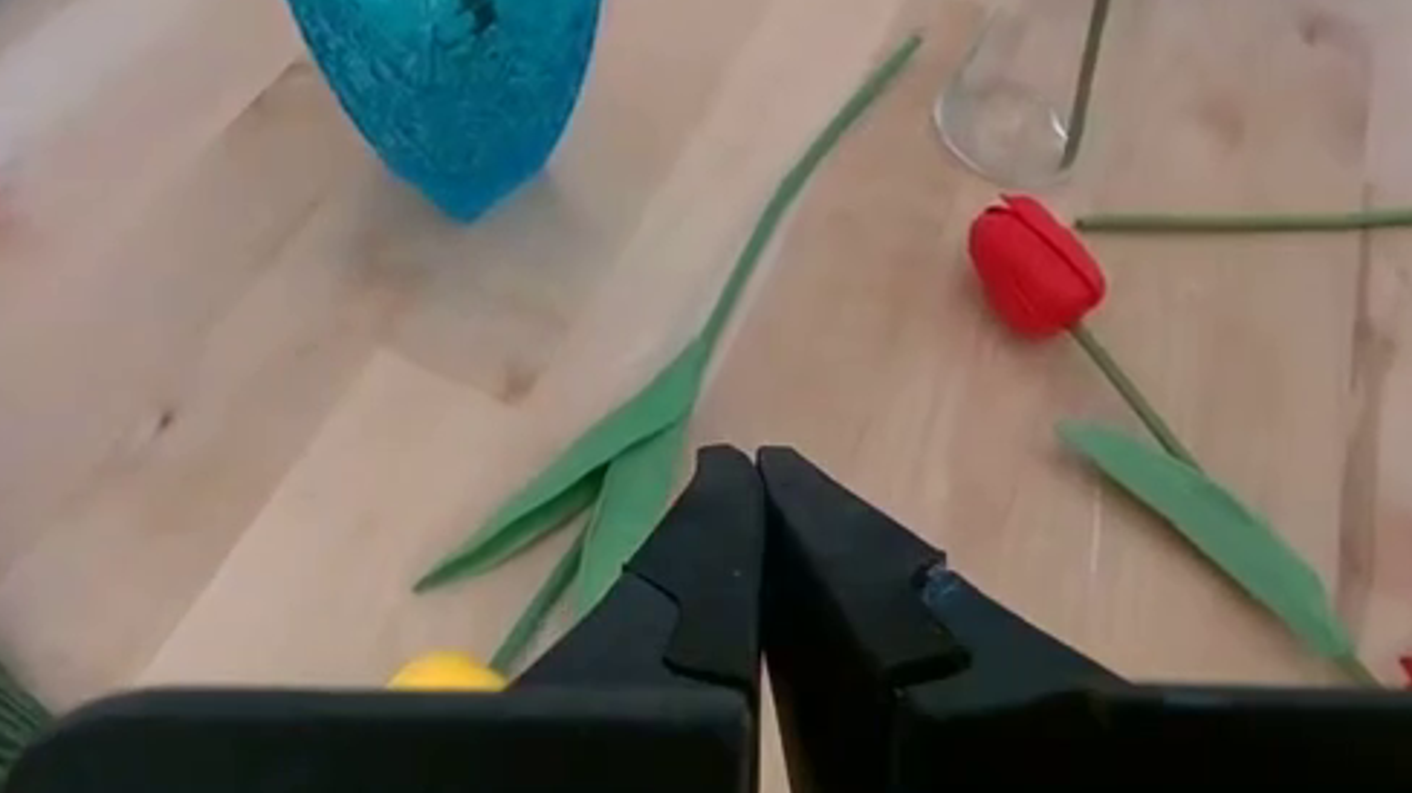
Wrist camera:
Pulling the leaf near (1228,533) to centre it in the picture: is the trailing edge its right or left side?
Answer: right
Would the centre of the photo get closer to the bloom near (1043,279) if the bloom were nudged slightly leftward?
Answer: yes
